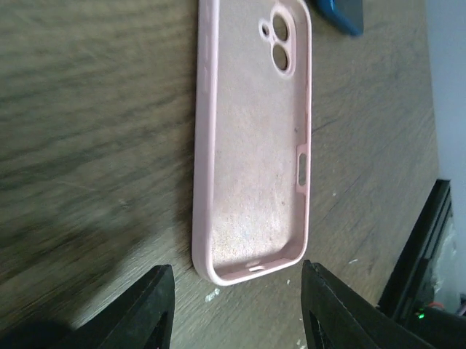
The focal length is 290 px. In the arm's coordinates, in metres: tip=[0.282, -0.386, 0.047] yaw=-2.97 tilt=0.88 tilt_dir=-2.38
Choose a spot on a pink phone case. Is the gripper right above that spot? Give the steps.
Pink phone case: at (251, 145)
Spot straight below the gripper: (177, 260)
Gap right in the picture ≈ 0.042 m
Gap up in the picture ≈ 0.052 m
Picture right, in the arm's axes = (cos(yaw), sin(yaw)) = (cos(-2.97), sin(-2.97)) = (-0.985, -0.171)
Picture up, in the arm's axes = (-sin(yaw), cos(yaw)) = (0.171, -0.985)
Move = gap right · picture right + gap up · picture up = 0.042 · (-0.985, -0.171) + 0.052 · (0.171, -0.985) = (-0.032, -0.058) m
Target = tip + move = (0.282, -0.386) + (-0.032, -0.058) = (0.250, -0.444) m
Length of the move = √((-0.032)² + (-0.058)²) = 0.066 m
Lined up (within 0.02 m)? 0.066 ≥ 0.02, so no
